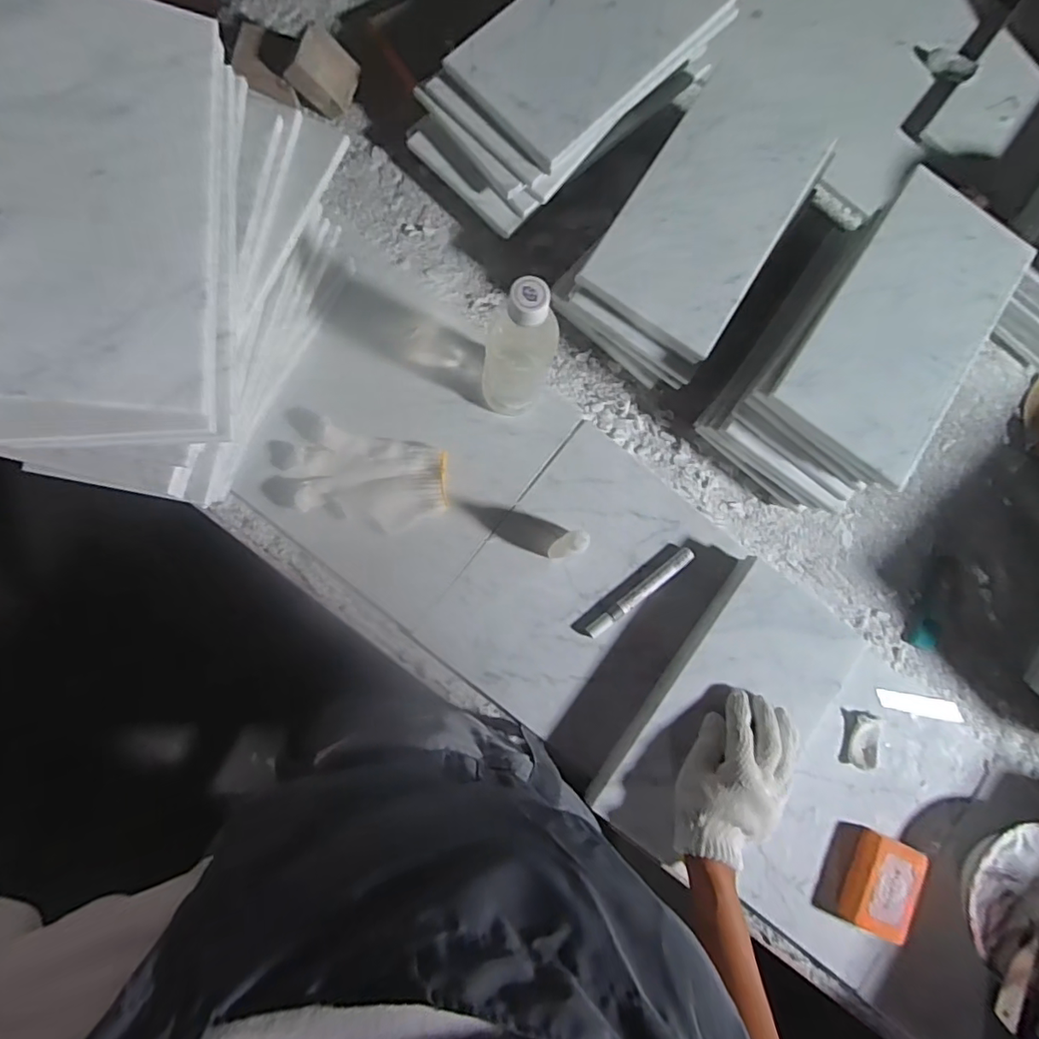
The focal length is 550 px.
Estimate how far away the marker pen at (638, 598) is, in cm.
59.5
